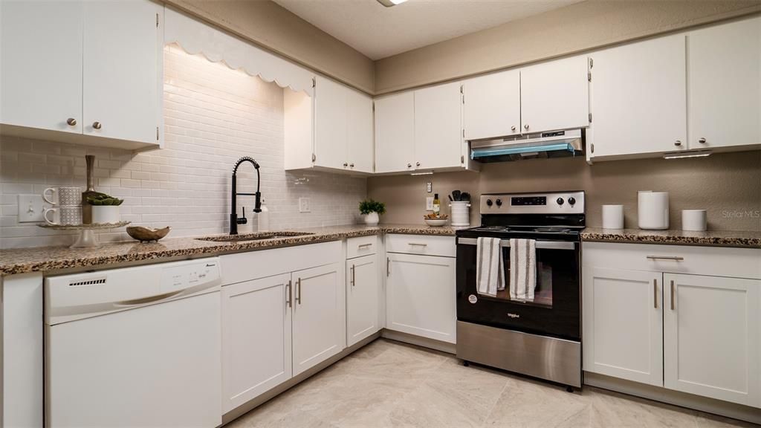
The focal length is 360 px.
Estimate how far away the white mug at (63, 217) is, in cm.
161.0
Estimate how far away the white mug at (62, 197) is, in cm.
161.7
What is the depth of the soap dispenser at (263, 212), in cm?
266.8
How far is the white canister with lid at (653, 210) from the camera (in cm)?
233.0
